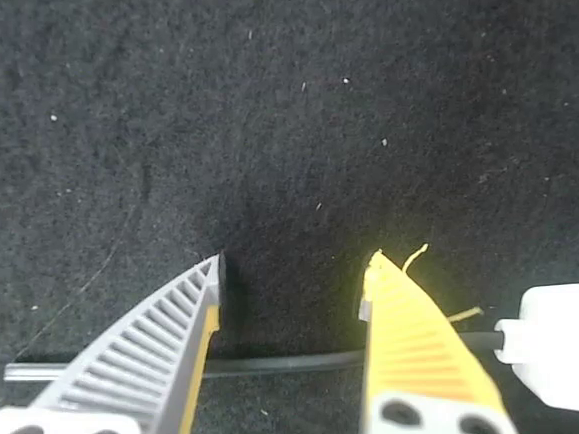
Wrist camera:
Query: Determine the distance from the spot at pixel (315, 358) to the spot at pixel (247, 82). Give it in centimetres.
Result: About 7.6 cm, straight-line.
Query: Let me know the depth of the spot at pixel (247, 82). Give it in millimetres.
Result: About 112 mm.
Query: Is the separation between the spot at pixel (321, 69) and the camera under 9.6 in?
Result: Yes
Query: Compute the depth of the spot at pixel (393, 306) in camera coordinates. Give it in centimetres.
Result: 10.3 cm.
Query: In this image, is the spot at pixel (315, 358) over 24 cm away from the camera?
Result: No
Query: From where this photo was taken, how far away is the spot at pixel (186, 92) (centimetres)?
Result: Looks like 11.1 cm.
